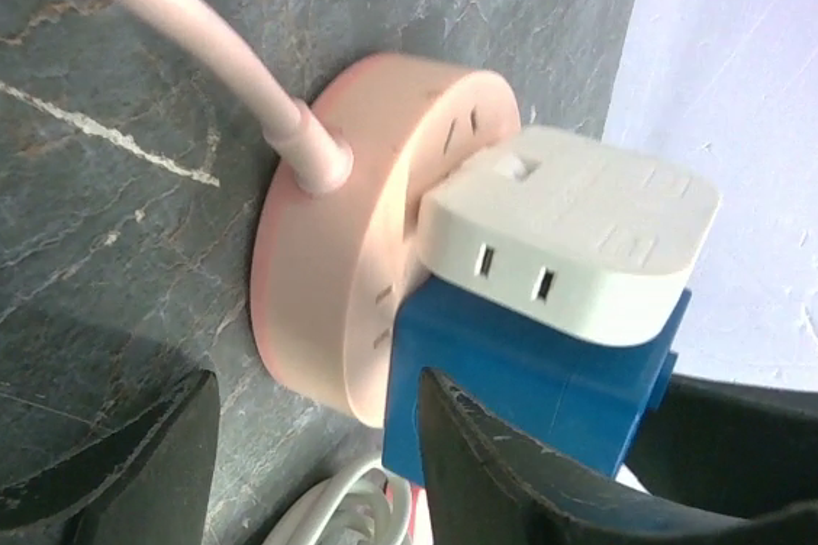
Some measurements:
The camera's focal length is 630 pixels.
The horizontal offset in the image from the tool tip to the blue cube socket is 6.1 cm right.
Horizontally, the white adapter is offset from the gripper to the right.
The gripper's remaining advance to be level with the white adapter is 2.6 cm.
